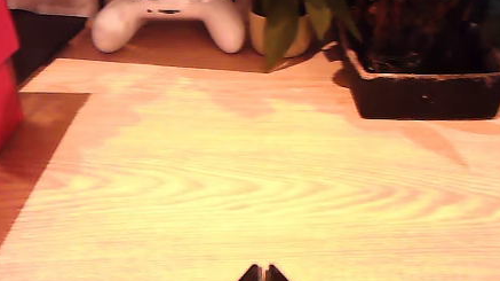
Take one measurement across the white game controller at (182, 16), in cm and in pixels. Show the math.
True size: about 14.8 cm
Edge pixels: (96, 16), (239, 16)
Apparent size = 239 - 96 = 143 px
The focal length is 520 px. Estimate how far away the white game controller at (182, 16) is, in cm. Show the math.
Distance from the camera = focal length * true size / apparent size = 520 * 14.8 / 143 = 53.8 cm
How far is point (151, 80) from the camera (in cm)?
50.2
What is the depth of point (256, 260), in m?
0.310
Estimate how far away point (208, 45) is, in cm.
57.2
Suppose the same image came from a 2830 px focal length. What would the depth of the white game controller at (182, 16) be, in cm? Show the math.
Distance from the camera = focal length * true size / apparent size = 2830 * 14.8 / 143 = 292.9 cm
